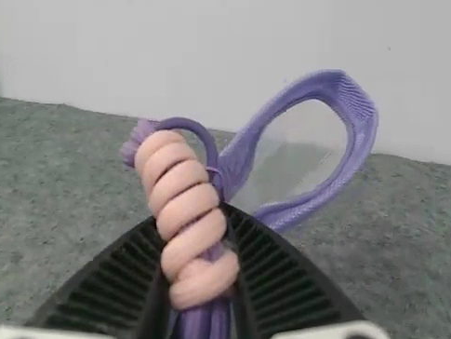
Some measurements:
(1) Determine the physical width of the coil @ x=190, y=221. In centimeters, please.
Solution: I'd say 1.6 centimeters.
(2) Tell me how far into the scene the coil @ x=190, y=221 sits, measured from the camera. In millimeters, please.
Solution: I'd estimate 104 millimeters.
